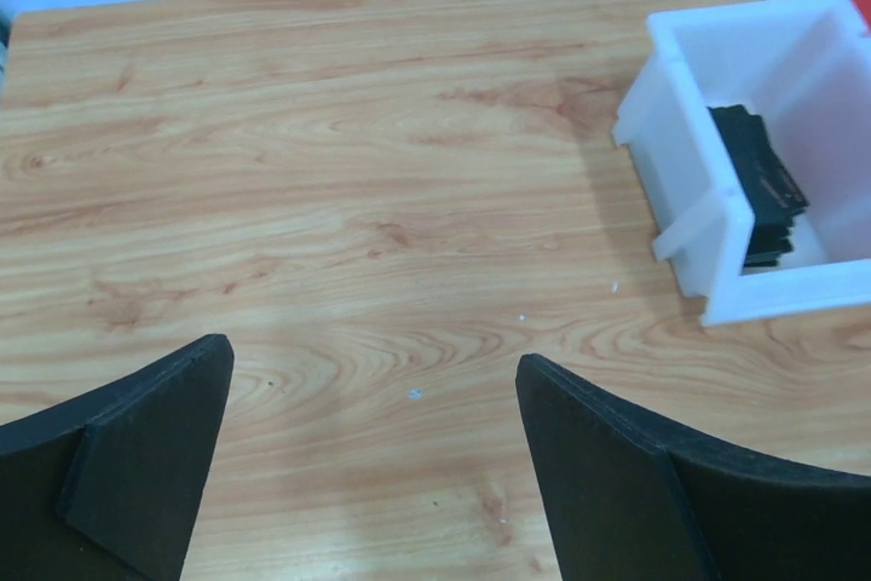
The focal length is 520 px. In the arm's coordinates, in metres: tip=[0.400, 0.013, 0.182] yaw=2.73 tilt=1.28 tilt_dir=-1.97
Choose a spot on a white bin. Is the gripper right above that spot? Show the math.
White bin: pixel (773, 57)
Going straight down, the gripper lands at: (381, 441)
Error right in the picture ≈ 0.256 m
Error up in the picture ≈ 0.237 m
Picture right, in the arm's axes = (cos(yaw), sin(yaw)) = (cos(2.73), sin(2.73)) = (-0.916, 0.400)
Picture up, in the arm's axes = (-sin(yaw), cos(yaw)) = (-0.400, -0.916)
Move = error right × picture right + error up × picture up = 0.256 × (-0.916, 0.400) + 0.237 × (-0.400, -0.916) = (-0.329, -0.115) m
Target = tip + move = (0.400, 0.013) + (-0.329, -0.115) = (0.071, -0.102) m
Distance to move = √((-0.329)² + (-0.115)²) = 0.349 m
Lined up (within 0.02 m)? 0.349 ≥ 0.02, so no
